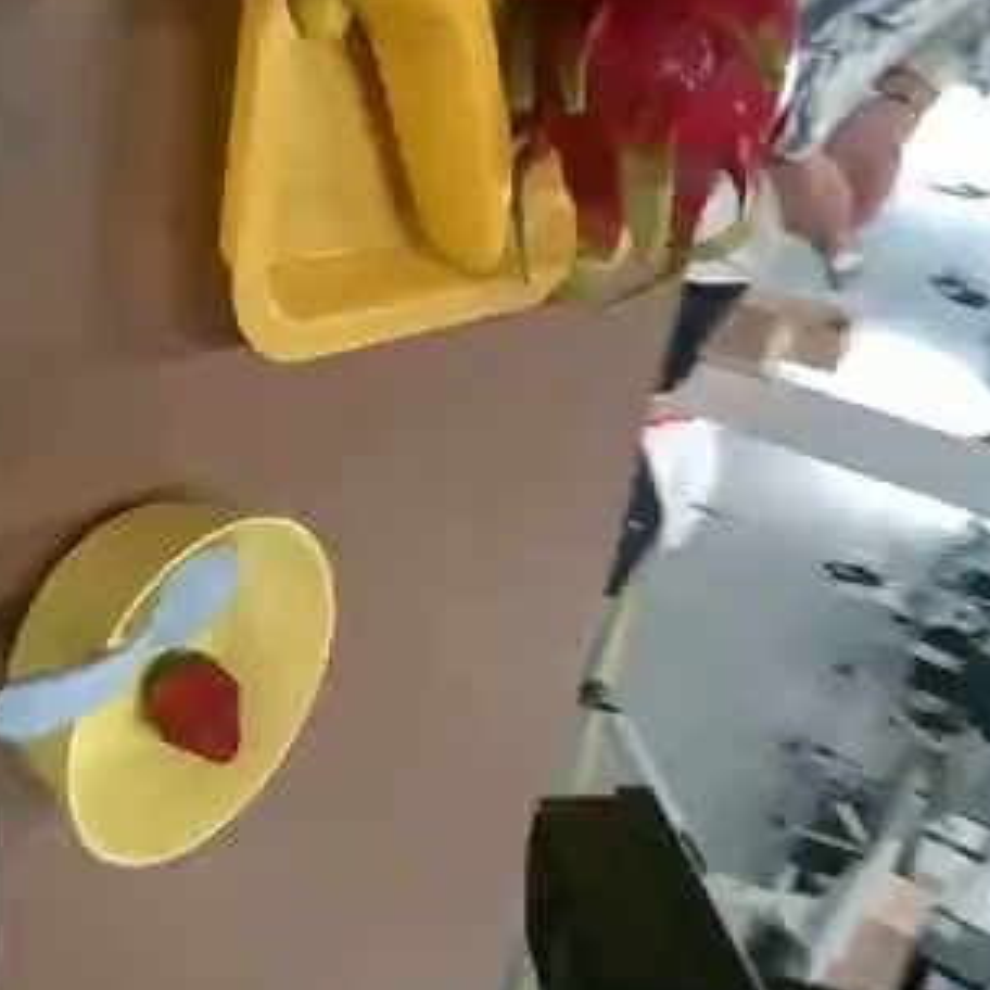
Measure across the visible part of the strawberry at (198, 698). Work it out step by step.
Actual size ≈ 3.2 cm
Edges: (174, 747), (217, 663)
Apparent size = sqrt((217 - 174)^2 + (747 - 663)^2) = 94 px
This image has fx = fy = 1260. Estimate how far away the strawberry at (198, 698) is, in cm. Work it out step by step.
Depth = focal length * actual size / apparent size = 1260 * 3.2 / 94 = 42.9 cm
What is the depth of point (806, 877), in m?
5.18
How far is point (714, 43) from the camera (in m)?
0.43
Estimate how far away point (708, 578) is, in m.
4.31
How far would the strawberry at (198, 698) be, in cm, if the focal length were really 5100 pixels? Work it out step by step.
Depth = focal length * actual size / apparent size = 5100 * 3.2 / 94 = 173.6 cm
